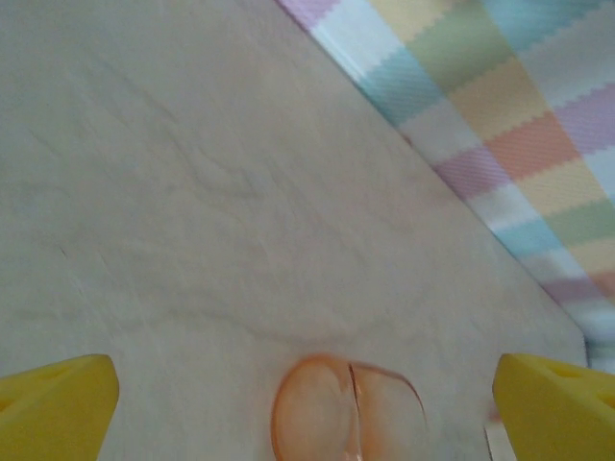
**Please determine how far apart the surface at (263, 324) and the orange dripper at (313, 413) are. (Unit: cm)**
8.9 cm

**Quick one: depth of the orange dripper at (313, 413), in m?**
0.320 m

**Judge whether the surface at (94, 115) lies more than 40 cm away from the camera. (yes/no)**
no

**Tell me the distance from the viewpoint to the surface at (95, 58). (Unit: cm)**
28.3 cm

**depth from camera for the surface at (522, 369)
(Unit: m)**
0.082 m

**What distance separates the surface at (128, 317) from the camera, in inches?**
9.8 in

